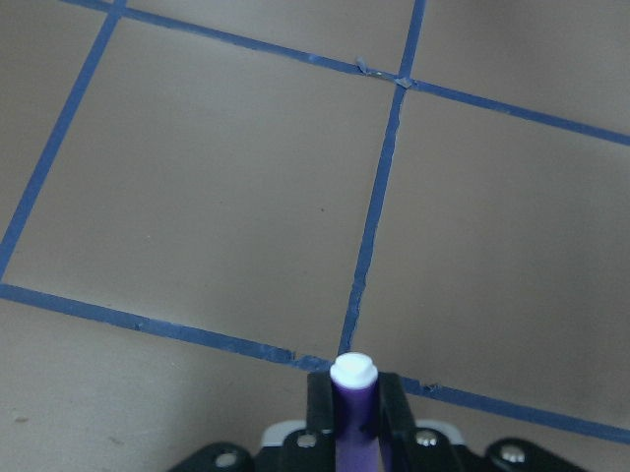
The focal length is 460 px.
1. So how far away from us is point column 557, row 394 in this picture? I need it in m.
0.322 meters or so.
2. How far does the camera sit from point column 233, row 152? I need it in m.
Roughly 0.351 meters.
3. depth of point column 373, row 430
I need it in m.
It's roughly 0.123 meters from the lens.
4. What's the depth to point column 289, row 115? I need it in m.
Approximately 0.365 meters.
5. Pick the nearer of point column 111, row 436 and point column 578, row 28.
That's point column 111, row 436.
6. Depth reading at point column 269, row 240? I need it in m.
Point column 269, row 240 sits about 0.334 meters away.
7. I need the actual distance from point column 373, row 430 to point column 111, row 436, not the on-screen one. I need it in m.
Just about 0.232 meters.
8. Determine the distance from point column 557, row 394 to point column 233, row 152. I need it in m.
Approximately 0.295 meters.
